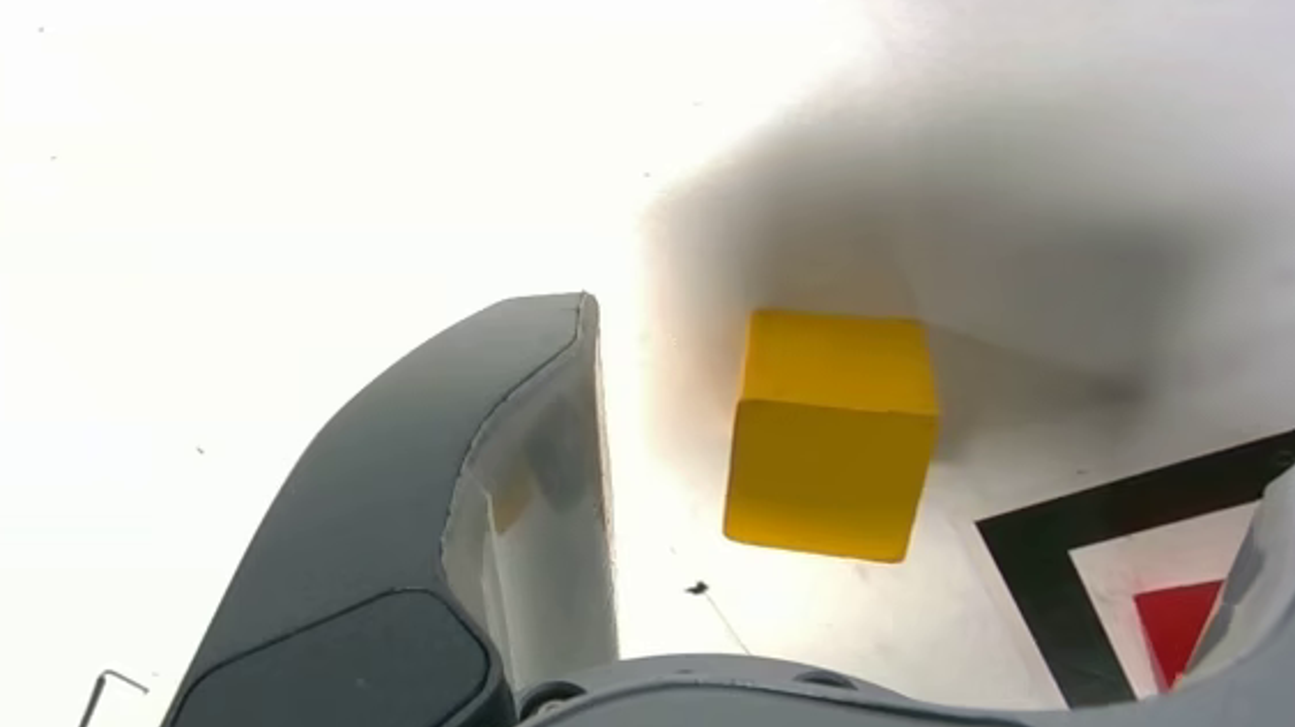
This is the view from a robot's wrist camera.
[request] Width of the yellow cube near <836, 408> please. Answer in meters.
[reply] 0.039 meters.
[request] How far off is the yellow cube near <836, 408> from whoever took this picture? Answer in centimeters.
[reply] 18.0 centimeters.
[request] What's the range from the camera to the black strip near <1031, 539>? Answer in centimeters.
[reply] 23.5 centimeters.
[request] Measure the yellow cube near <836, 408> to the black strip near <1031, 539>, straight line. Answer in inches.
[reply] 3.7 inches.
